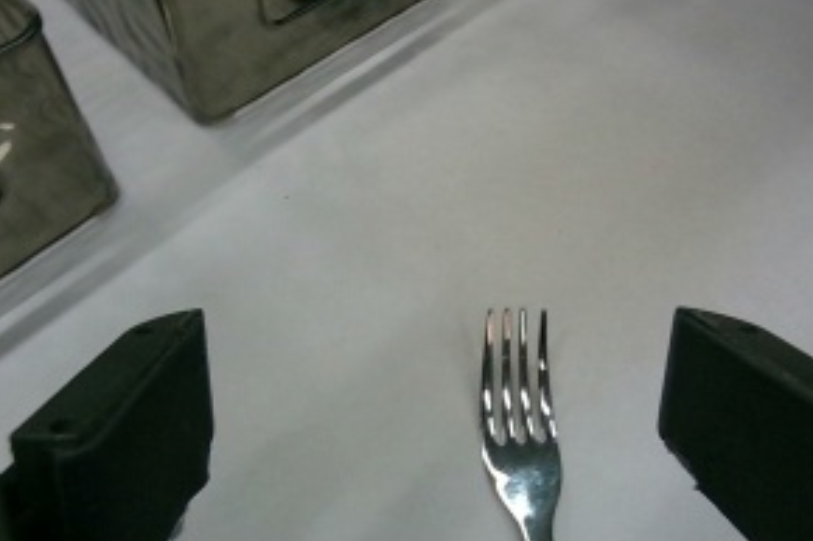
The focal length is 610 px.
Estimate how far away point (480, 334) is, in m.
0.21
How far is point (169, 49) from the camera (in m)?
0.22
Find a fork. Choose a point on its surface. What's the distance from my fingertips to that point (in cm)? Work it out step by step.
Where the fingertips would meet: at (441, 341), depth ≈ 11.4 cm
Fork: at (520, 455), depth ≈ 19.2 cm
Forward = object depth - fingertip depth = 19.2 - 11.4 = 7.8 cm
Right of the fingertips ≈ 3.2 cm
Down from the fingertips ≈ 4.1 cm
Straight-line distance = √(forward² + right² + down²) = √(7.8² + 3.2² + 4.1²) = 9.4 cm
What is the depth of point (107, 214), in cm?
22.6
